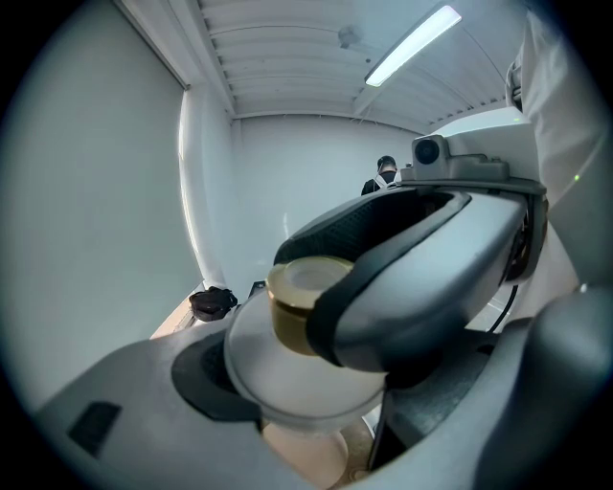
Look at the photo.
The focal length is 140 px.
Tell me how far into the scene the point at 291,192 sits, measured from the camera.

2.27 m

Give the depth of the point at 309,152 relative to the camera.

2.17 m

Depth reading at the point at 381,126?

2.26 m

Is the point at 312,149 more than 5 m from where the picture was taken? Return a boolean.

false

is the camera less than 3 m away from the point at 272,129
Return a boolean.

true

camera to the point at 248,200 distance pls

2.15 m

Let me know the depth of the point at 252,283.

2.22 m

